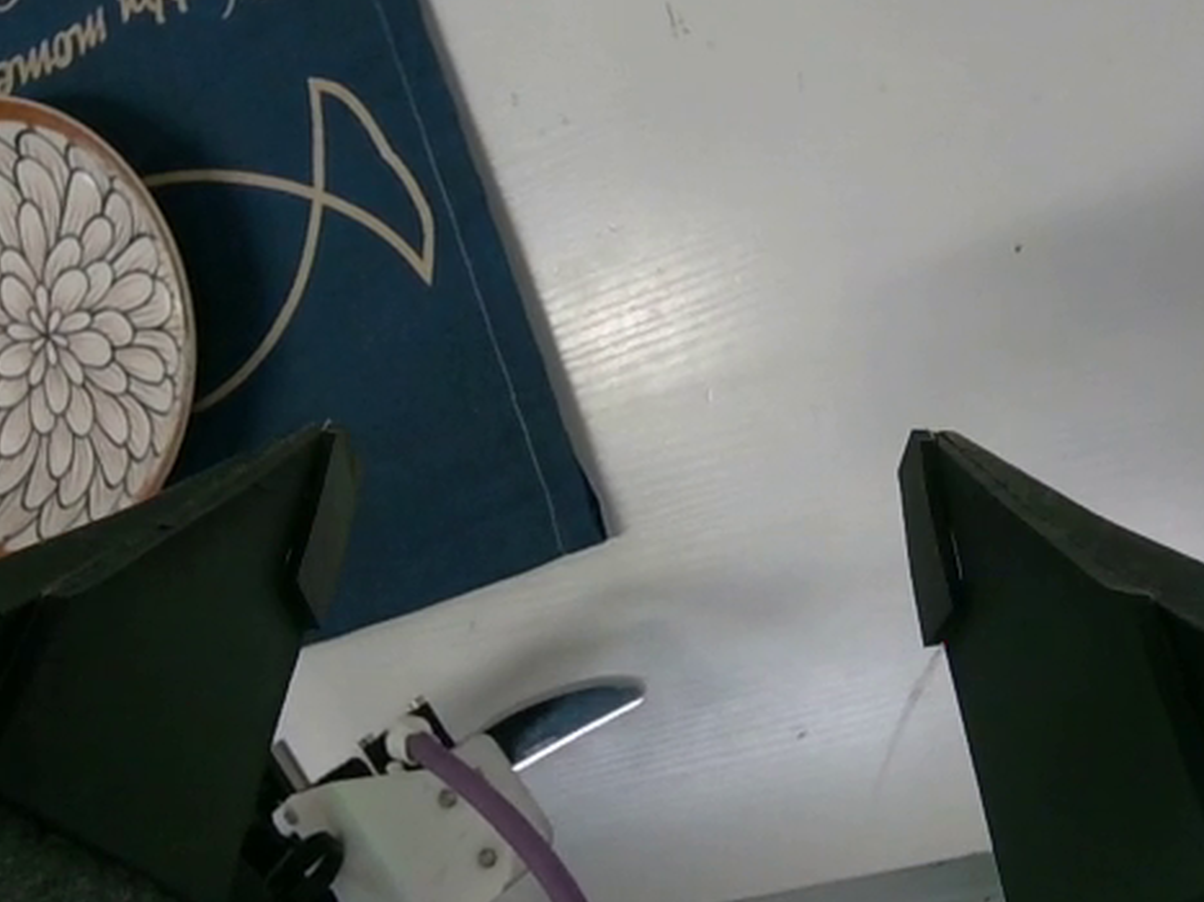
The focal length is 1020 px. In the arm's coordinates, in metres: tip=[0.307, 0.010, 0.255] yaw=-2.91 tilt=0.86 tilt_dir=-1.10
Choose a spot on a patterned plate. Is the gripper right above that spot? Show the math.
Patterned plate: pixel (1, 284)
Going straight down, the gripper lands at: (819, 346)
Error right in the image ≈ -0.373 m
Error up in the image ≈ 0.021 m
Image right, in the arm's axes = (cos(yaw), sin(yaw)) = (cos(-2.91), sin(-2.91)) = (-0.973, -0.230)
Image up, in the arm's axes = (-sin(yaw), cos(yaw)) = (0.230, -0.973)
Move = error right × image right + error up × image up = -0.373 × (-0.973, -0.230) + 0.021 × (0.230, -0.973) = (0.368, 0.065) m
New position = tip + move = (0.307, 0.010) + (0.368, 0.065) = (0.675, 0.075) m
Length of the move = √(0.368² + 0.065²) = 0.374 m
Lined up (within 0.02 m)? 0.374 ≥ 0.02, so no
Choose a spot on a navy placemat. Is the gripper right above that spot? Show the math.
Navy placemat: pixel (282, 109)
Going straight down, the gripper lands at: (819, 346)
Error right in the image ≈ -0.227 m
Error up in the image ≈ 0.097 m
Image right, in the arm's axes = (cos(yaw), sin(yaw)) = (cos(-2.91), sin(-2.91)) = (-0.973, -0.230)
Image up, in the arm's axes = (-sin(yaw), cos(yaw)) = (0.230, -0.973)
Move = error right × image right + error up × image up = -0.227 × (-0.973, -0.230) + 0.097 × (0.230, -0.973) = (0.243, -0.042) m
New position = tip + move = (0.307, 0.010) + (0.243, -0.042) = (0.550, -0.032) m
Length of the move = √(0.243² + (-0.042)²) = 0.247 m
Lined up (within 0.02 m)? 0.247 ≥ 0.02, so no
